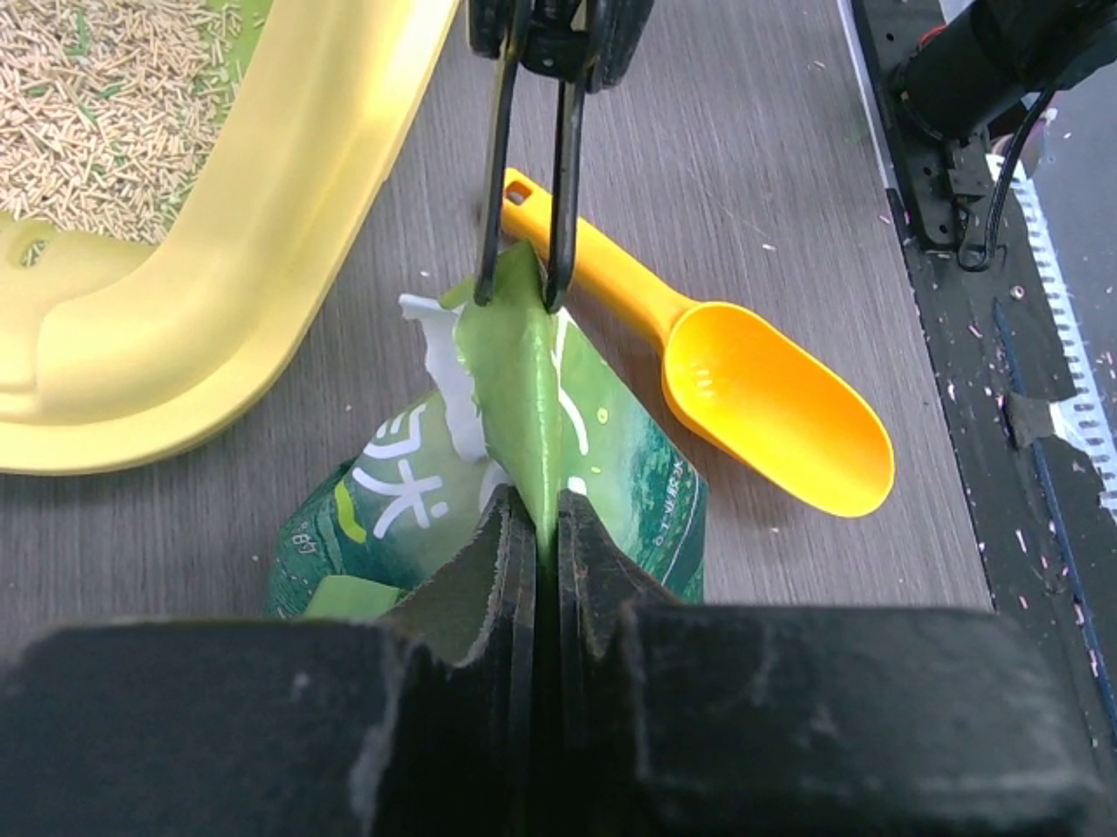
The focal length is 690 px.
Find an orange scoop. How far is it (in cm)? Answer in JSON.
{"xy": [742, 384], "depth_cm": 32.8}
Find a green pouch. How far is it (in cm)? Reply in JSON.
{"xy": [529, 410], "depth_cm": 12.2}
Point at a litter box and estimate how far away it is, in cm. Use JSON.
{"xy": [137, 347], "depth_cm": 17.9}
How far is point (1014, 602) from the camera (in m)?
0.374
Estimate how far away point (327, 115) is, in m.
0.209
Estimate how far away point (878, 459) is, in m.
0.306
